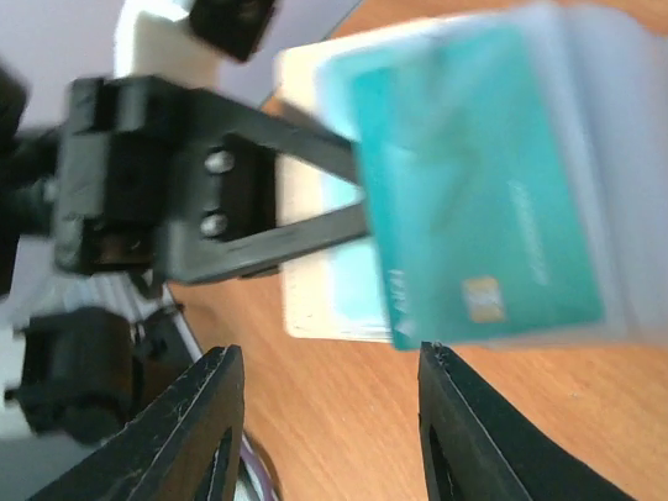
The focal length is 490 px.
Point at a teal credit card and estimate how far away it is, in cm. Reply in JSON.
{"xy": [483, 251], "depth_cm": 12.4}
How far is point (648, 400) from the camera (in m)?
0.28
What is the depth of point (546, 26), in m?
0.13
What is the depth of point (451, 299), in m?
0.12
